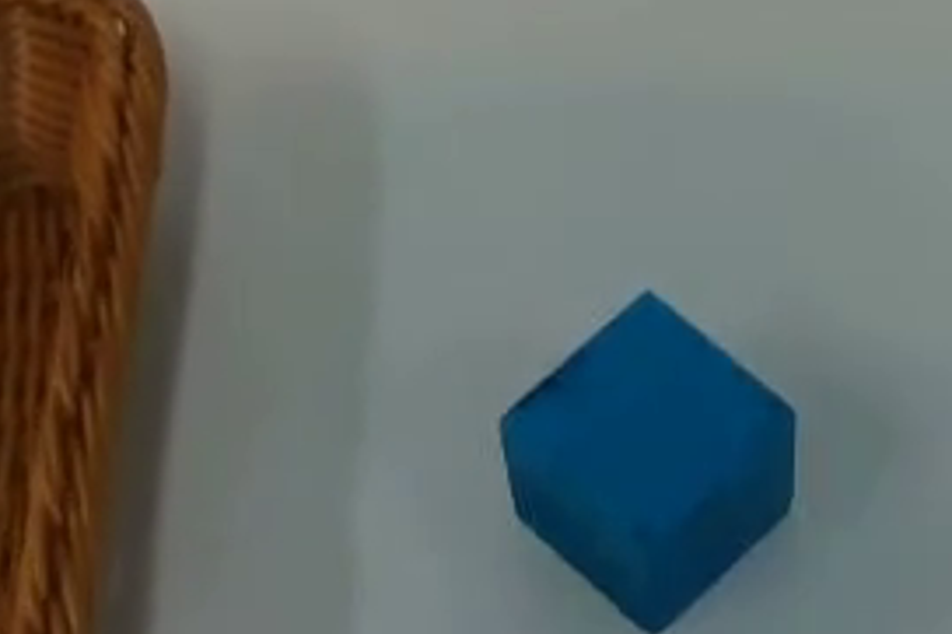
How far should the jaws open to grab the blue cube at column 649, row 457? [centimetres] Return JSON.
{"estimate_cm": 7}

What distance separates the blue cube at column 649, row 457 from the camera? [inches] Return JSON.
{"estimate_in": 19}

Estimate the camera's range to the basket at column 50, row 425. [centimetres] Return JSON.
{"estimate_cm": 48}

